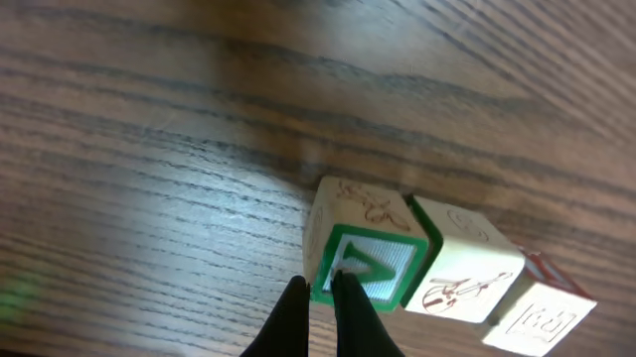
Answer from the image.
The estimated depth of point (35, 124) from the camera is 10 cm.
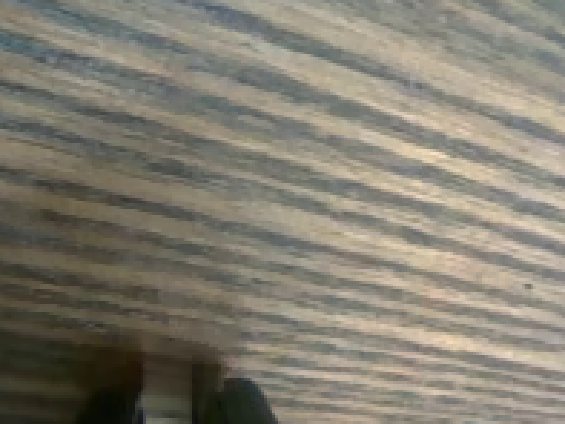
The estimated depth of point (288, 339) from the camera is 10 cm.
